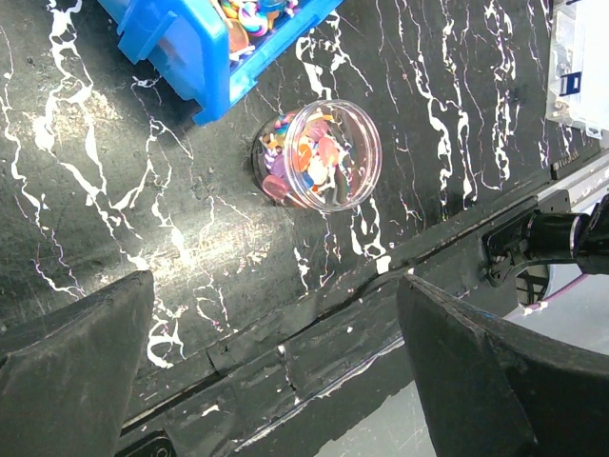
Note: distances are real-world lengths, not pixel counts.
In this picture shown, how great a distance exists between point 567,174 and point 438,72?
31.3 centimetres

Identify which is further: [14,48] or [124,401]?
[14,48]

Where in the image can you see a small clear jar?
(317,155)

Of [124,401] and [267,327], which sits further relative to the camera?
[267,327]

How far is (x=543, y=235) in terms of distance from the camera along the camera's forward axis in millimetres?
522

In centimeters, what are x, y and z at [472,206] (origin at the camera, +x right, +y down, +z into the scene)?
(19.9, -2.6, 50.1)

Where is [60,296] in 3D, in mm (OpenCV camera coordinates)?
(-162, 45, 261)

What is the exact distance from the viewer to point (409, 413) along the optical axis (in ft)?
1.49

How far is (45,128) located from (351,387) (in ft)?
1.12

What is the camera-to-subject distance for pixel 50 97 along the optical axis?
0.827ft

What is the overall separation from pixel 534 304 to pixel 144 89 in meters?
0.56

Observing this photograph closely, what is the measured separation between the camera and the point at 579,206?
0.65 m

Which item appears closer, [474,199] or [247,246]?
[247,246]

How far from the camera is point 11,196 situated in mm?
243

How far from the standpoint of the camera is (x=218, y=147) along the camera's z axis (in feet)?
1.04

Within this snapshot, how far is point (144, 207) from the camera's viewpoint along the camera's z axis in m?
0.29

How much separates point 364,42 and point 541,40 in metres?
0.32

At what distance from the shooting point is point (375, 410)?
16.78 inches
